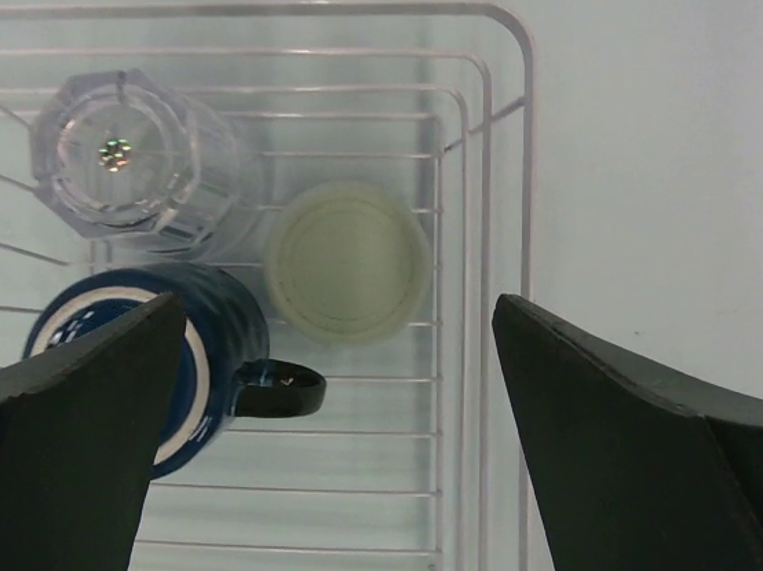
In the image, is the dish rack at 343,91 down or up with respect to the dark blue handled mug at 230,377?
up
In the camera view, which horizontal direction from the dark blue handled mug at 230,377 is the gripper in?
right
